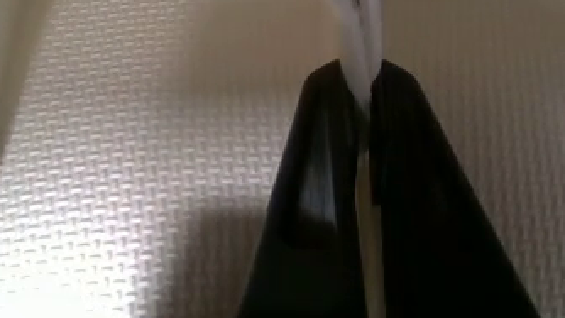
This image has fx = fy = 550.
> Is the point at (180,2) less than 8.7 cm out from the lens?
No
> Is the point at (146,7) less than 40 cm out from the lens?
Yes
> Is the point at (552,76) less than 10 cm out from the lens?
No
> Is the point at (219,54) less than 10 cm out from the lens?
No
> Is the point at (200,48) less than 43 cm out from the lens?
Yes
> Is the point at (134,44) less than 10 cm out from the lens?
No
